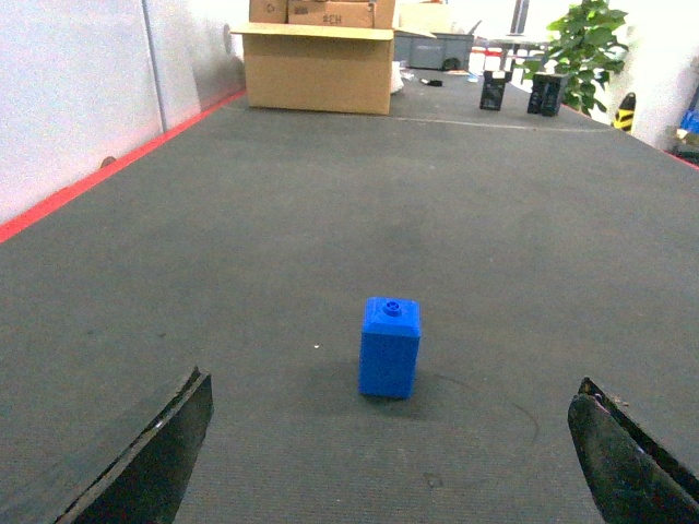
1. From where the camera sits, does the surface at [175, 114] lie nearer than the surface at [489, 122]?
Yes.
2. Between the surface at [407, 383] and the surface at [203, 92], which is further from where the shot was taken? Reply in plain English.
The surface at [203, 92] lies farther out.
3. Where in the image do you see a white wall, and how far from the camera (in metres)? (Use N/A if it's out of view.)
[67, 98], 0.757 meters
